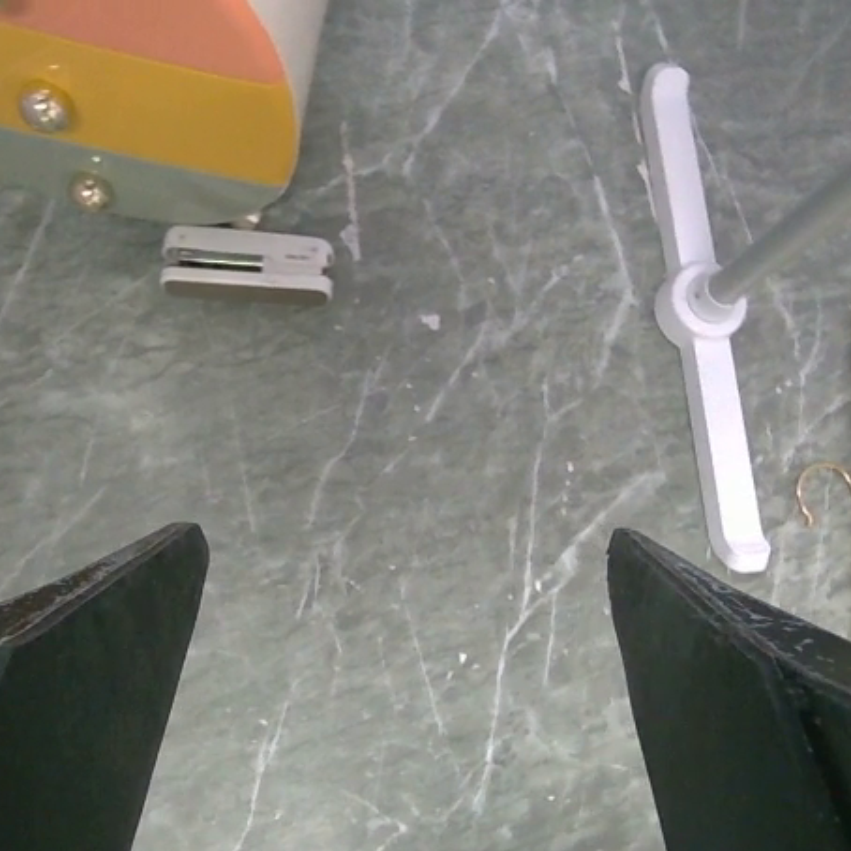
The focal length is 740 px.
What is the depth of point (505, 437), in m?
0.494
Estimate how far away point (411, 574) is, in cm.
46.7
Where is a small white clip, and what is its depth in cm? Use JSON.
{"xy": [212, 263], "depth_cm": 45.7}
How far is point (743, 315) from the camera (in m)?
0.511
